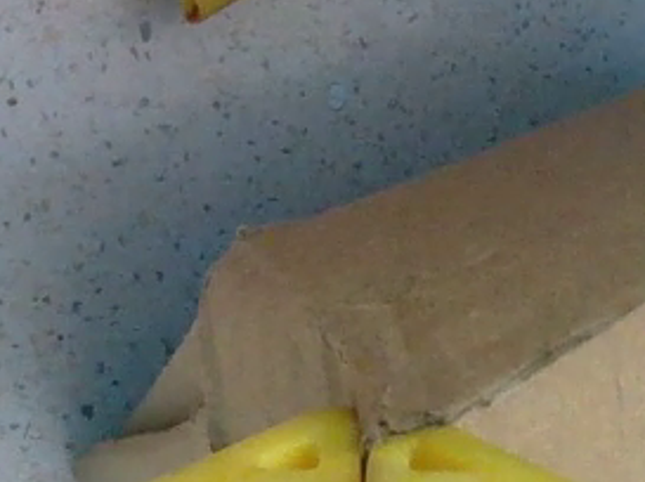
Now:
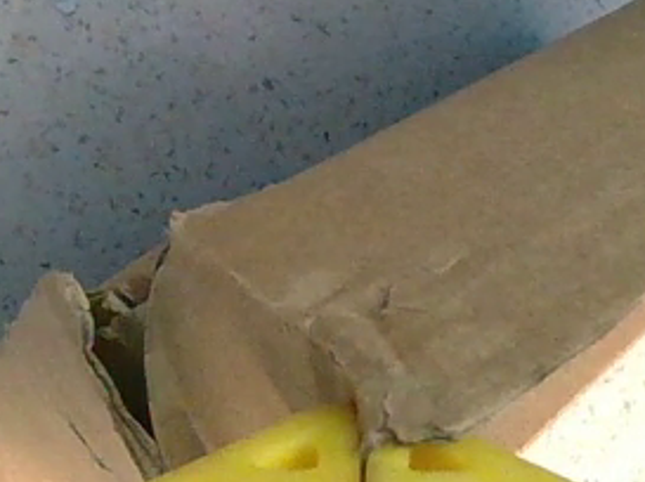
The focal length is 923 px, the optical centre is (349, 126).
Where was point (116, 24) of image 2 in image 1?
[376, 121]
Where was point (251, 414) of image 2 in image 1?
moved
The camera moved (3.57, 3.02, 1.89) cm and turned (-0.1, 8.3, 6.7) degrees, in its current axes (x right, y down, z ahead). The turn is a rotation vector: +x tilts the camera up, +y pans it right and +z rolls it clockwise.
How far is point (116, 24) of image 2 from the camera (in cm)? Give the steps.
In image 1: (376, 121)
Lens distortion: small
Corrected for the turn = (376, 121) rotated by (0.1, -8.3, -6.7) degrees = (241, 124)
Parallax in x = 241 − 116 = 125 px
Pixels from centre = 241 − 349 = -108 px
Depth = (focal length × move right − pixels from centre × move ahead) ÷ parallax = (923 × 3.57 − (-108) × 1.89) ÷ 125 = (3295.11 − (-204.12)) ÷ 125 = 3499.23 ÷ 125 = 28.0 cm
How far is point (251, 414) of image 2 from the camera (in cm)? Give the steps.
In image 1: it moved, so can't triangulate
Depth ≈ 11.1 cm
